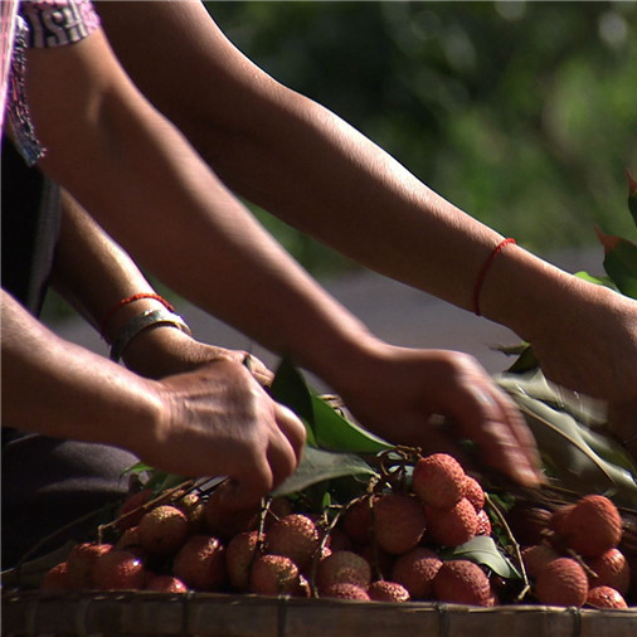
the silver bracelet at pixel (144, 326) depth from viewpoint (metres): 1.362
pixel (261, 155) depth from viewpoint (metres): 1.352
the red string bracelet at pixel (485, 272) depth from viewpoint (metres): 1.298
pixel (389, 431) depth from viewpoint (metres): 1.118
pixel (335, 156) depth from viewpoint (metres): 1.323
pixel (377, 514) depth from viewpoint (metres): 1.061
